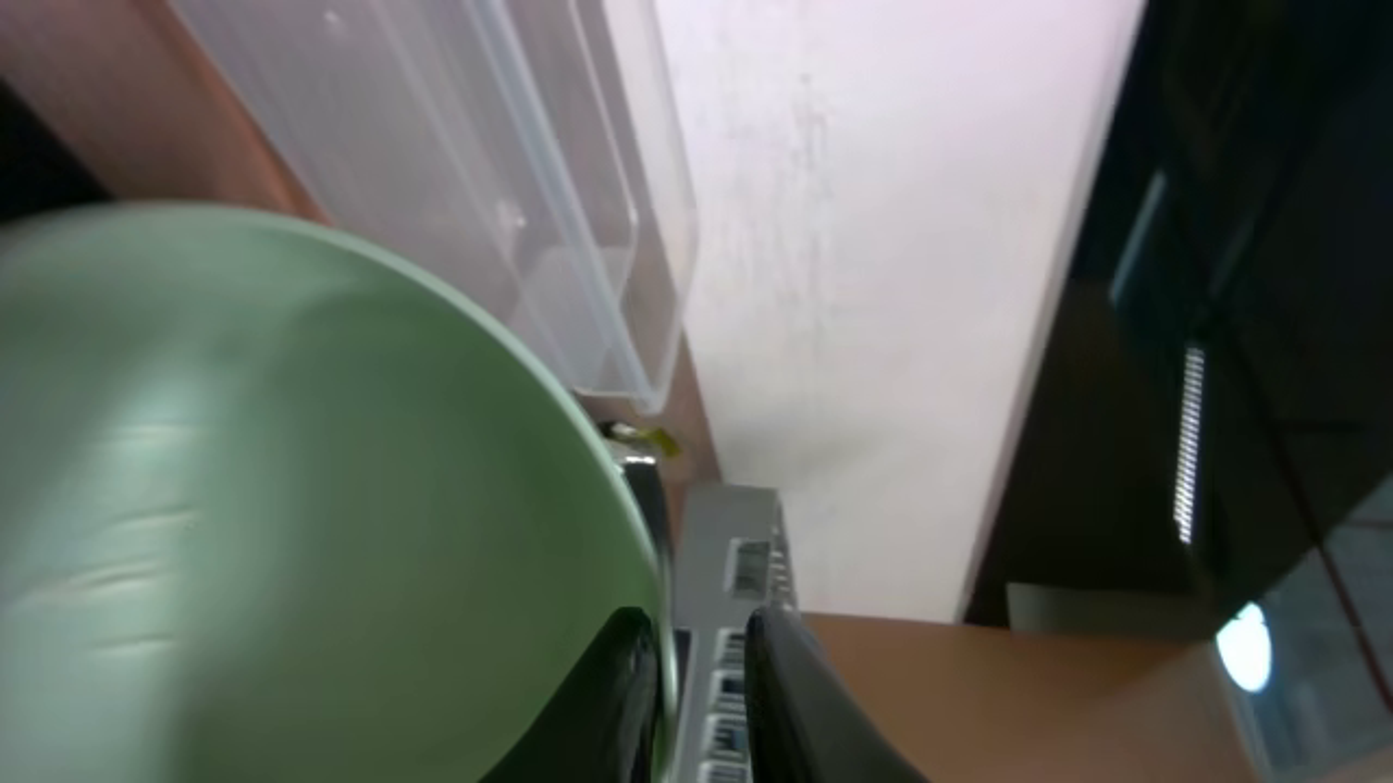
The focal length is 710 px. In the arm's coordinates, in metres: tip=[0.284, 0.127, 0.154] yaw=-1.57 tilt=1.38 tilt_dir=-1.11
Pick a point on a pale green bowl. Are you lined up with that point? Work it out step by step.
Pale green bowl: pixel (327, 547)
Spot straight below the gripper: (46, 583)
Gap right in the picture: about 0.028 m
Gap up in the picture: about 0.002 m
Picture right, in the arm's axes = (cos(yaw), sin(yaw)) = (cos(-1.57), sin(-1.57)) = (0.001, -1.000)
Picture up, in the arm's axes = (-sin(yaw), cos(yaw)) = (1.000, 0.001)
Move = gap right * picture right + gap up * picture up = 0.028 * (0.001, -1.000) + 0.002 * (1.000, 0.001) = (0.002, -0.028) m
Target = tip + move = (0.284, 0.127) + (0.002, -0.028) = (0.286, 0.099) m
Distance to move = sqrt(0.002^2 + (-0.028)^2) = 0.028 m
Lined up (within 0.02 m)? 0.028 >= 0.02, so no
